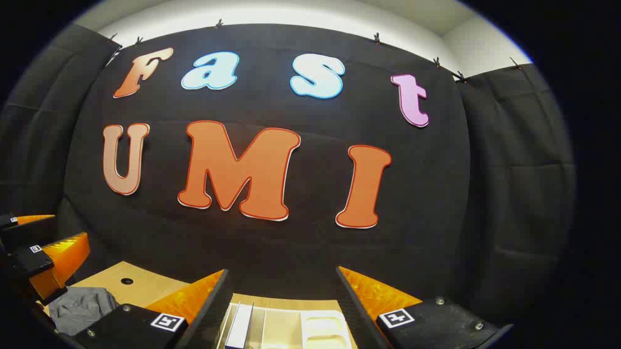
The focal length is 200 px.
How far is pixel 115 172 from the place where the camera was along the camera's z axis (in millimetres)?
507

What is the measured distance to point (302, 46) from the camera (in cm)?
63.8

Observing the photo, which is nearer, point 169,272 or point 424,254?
point 169,272

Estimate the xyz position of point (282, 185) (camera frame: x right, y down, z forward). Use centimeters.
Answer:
(-8.5, 3.7, 60.5)

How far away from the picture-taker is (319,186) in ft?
2.052

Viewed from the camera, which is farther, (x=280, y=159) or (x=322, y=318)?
(x=280, y=159)

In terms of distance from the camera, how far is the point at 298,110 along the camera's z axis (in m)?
0.616

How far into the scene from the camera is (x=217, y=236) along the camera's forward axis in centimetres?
58.7

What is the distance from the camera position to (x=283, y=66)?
620 millimetres

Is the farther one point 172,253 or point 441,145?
point 441,145

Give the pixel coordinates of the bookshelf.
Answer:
(313, 339)

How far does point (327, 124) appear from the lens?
63.0 centimetres

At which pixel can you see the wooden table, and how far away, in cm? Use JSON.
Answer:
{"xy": [146, 287], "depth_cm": 44.9}

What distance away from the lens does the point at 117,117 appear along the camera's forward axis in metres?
0.501

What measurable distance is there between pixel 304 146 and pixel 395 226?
1.520 feet

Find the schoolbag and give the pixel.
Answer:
(82, 308)

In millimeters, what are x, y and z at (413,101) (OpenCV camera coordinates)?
(441, -347, 706)

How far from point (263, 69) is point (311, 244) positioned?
2.340 ft

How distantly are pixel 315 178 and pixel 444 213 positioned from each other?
618 millimetres

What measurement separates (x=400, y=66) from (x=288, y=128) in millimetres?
635
